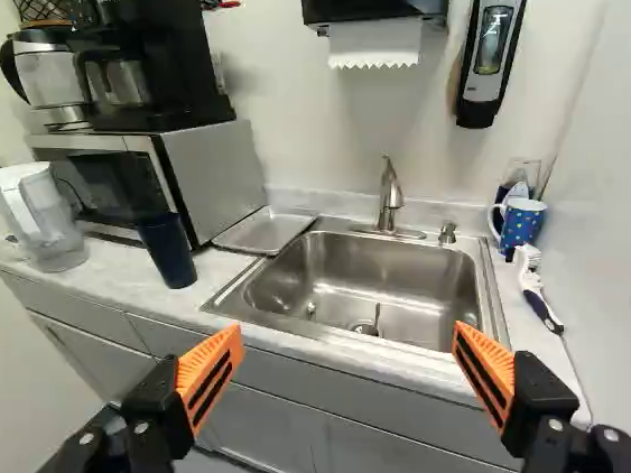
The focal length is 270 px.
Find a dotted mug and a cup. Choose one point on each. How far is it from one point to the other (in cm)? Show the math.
Dotted mug: at (522, 223), depth ≈ 67.2 cm
Cup: at (167, 252), depth ≈ 58.0 cm
Gap in the image plane ≈ 84.3 cm
Depth gap = 67.2 - 58.0 = 9.2 cm
Straight-line distance = √(gap in the image plane² + depth gap²) = √(84.3² + 9.2²) = 84.8 cm
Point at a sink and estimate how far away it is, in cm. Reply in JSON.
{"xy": [369, 269], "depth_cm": 90.1}
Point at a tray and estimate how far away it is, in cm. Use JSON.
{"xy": [263, 230], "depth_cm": 90.8}
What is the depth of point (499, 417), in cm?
12.5
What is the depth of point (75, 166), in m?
0.731
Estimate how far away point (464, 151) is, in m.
0.788
